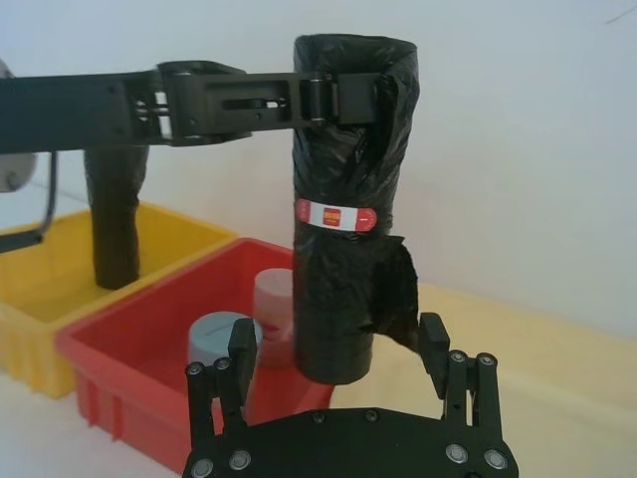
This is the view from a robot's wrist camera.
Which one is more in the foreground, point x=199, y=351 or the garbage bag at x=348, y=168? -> The garbage bag at x=348, y=168.
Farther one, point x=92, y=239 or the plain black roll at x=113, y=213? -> Point x=92, y=239.
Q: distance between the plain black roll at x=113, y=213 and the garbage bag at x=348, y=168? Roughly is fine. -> 33 cm.
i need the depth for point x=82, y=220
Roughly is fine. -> 44 cm.
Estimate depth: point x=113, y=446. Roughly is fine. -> 27 cm.
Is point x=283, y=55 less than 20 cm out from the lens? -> No.
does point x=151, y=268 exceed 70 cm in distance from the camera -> No.
